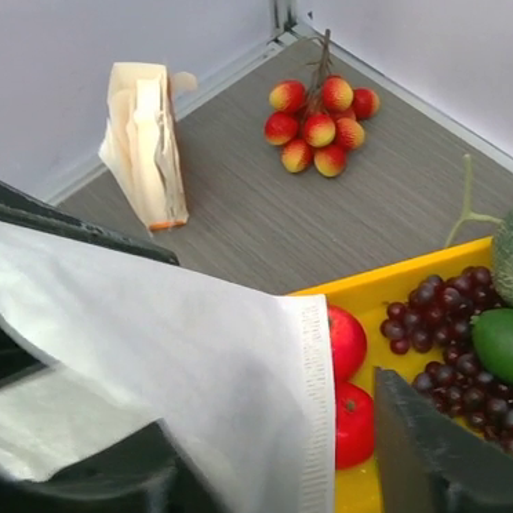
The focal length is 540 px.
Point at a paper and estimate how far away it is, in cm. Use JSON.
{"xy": [139, 146], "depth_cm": 56.0}
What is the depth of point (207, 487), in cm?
9.2
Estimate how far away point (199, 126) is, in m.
0.708
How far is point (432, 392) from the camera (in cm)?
50.7
